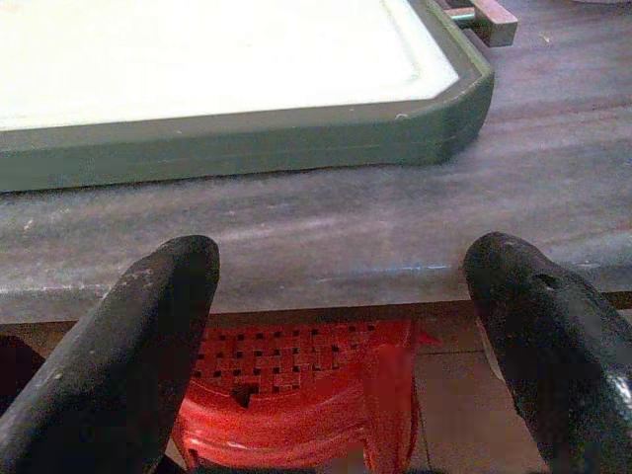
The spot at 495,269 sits 8.9 centimetres from the camera.
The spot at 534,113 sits 14.1 centimetres from the camera.
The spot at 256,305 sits 10.6 centimetres from the camera.
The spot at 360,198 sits 11.9 centimetres from the camera.
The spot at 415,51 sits 13.9 centimetres from the camera.
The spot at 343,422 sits 35.1 centimetres from the camera.
